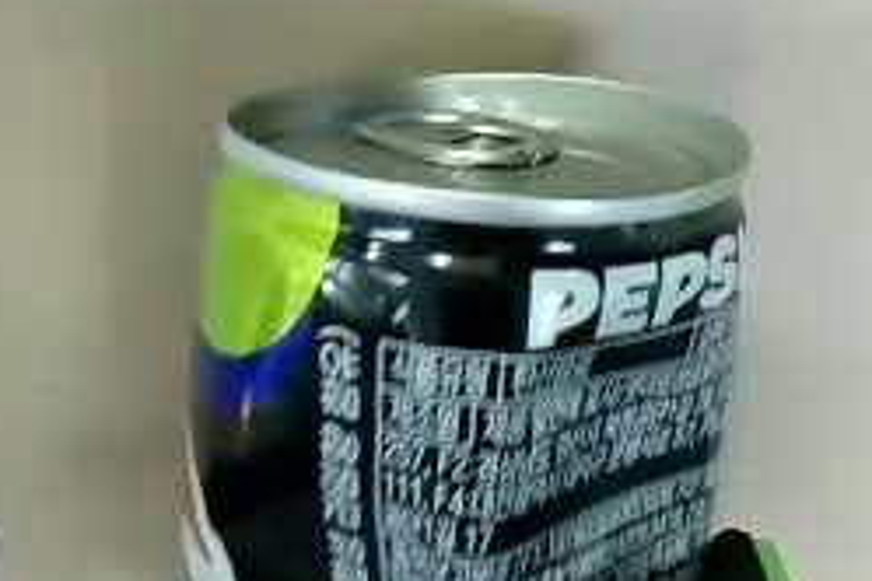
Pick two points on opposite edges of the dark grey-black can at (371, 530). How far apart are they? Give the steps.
Actual size ~ 5.2 cm
Edge pixels: (191, 520), (705, 549)
Size in pixels = sqrt((705 - 191)**2 + (549 - 520)**2) = 515 px
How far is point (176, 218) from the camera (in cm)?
14.8
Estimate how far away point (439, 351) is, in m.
0.10
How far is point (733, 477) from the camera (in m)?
0.16
